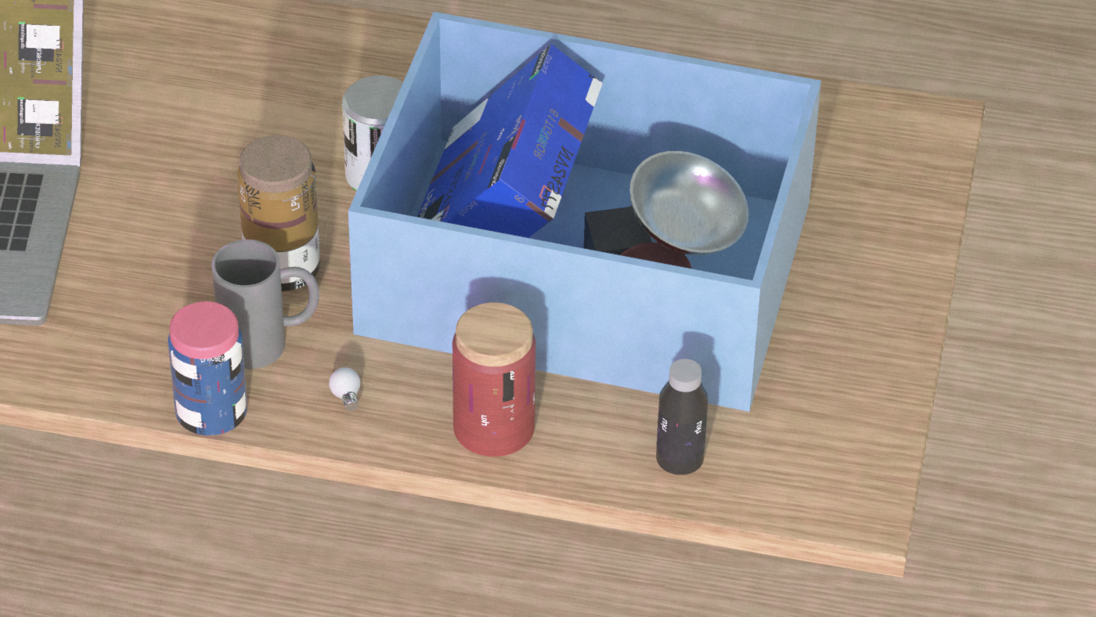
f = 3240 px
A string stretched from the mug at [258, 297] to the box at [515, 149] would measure 0.29 m.
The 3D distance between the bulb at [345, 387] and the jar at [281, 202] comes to 0.19 m.
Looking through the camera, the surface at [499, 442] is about 3.07 m away.
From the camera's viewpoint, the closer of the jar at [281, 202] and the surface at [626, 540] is the jar at [281, 202].
